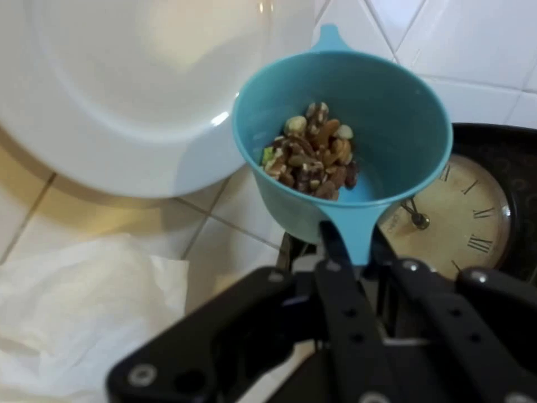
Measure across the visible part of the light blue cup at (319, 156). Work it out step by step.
Physical size ≈ 9.4 cm
Edges: (272, 216), (395, 64)
Apparent size = sqrt((395 - 272)^2 + (216 - 64)^2) = 196 px
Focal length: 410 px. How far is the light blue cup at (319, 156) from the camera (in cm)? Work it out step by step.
Depth = focal length * physical size / apparent size = 410 * 9.4 / 196 = 19.7 cm
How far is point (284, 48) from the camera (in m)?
0.30
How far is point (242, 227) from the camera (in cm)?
35.8
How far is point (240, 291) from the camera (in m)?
0.11
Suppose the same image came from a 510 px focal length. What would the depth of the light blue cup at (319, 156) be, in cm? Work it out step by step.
Depth = focal length * physical size / apparent size = 510 * 9.4 / 196 = 24.5 cm
